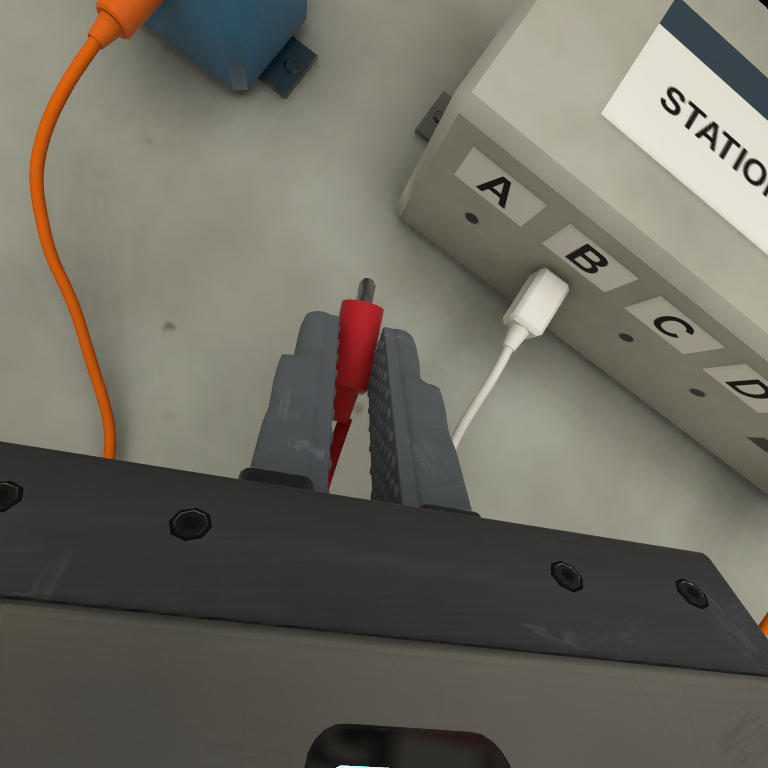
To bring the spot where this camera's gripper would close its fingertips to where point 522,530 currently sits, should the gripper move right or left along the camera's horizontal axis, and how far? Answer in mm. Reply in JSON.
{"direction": "right", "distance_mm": 30}

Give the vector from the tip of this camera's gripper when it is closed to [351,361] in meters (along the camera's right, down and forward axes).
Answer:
(0.000, 0.005, -0.007)

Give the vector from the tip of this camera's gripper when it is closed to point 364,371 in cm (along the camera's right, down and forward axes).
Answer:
(0.3, 0.8, -0.5)

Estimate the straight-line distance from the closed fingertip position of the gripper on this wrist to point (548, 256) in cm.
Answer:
10.1

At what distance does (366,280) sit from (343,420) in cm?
4.5

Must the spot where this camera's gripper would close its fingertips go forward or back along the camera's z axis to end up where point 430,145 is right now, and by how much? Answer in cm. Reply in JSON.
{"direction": "forward", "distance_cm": 3.5}

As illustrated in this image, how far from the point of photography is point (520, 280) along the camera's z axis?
22.9 cm

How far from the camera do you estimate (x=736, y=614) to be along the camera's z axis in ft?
0.226

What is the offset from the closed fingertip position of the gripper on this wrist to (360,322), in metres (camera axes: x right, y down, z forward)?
(0.002, -0.007, -0.005)

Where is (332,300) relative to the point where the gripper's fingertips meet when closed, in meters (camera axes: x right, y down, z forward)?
(-0.016, -0.030, 0.086)

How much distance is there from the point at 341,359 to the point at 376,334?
1.4cm

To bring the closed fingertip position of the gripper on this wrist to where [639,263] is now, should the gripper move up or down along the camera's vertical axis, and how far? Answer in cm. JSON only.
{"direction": "up", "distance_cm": 3.2}

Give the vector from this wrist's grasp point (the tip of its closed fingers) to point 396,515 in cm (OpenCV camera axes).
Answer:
(1.1, 3.0, -8.5)

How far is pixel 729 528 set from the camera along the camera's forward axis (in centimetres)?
27.5

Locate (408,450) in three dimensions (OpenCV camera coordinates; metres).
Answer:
(0.005, 0.014, 0.100)

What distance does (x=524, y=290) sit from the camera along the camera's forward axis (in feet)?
0.685

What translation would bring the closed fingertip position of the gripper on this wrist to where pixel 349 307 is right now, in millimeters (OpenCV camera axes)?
(-1, -12, -4)

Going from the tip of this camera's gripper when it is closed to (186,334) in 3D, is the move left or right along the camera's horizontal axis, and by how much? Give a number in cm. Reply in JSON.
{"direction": "left", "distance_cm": 8.3}

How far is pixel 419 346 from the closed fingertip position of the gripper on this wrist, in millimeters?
97

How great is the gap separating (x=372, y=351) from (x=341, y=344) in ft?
0.033
